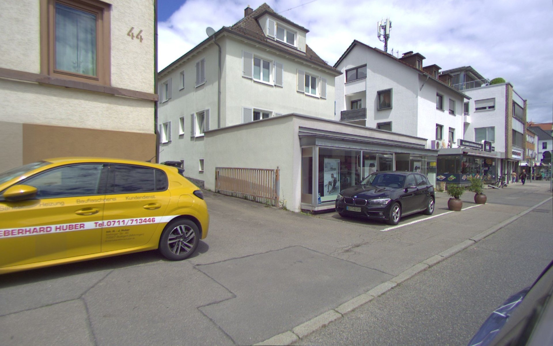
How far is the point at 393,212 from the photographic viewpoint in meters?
7.63

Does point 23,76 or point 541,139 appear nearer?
point 23,76

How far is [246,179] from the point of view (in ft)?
36.8

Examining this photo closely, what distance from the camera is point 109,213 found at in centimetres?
364

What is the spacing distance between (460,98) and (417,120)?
35.2ft

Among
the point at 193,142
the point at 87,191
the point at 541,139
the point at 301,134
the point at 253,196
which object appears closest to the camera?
the point at 87,191

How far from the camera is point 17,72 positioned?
15.6 feet

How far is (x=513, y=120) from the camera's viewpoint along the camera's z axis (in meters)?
31.4

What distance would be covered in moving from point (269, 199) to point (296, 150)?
2.01 metres

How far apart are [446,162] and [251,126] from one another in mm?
23265

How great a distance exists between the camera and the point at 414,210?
8.89 meters

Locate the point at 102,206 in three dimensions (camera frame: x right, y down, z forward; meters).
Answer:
(-2.14, 0.44, 3.59)

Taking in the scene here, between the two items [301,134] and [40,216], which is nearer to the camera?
[40,216]

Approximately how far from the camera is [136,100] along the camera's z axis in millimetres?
6121

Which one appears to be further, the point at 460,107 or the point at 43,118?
the point at 460,107

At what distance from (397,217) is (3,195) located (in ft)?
26.4

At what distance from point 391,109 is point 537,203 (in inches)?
499

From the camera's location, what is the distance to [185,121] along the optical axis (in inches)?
707

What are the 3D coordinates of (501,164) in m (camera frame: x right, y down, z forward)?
(25.50, -0.58, 31.91)

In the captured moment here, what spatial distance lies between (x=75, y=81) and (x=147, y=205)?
313 cm

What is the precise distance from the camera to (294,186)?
30.5 feet

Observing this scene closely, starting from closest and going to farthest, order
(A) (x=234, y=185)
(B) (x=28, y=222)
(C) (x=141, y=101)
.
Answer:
(B) (x=28, y=222), (C) (x=141, y=101), (A) (x=234, y=185)

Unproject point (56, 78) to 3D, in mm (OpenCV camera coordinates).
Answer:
(-3868, -1573, 5118)
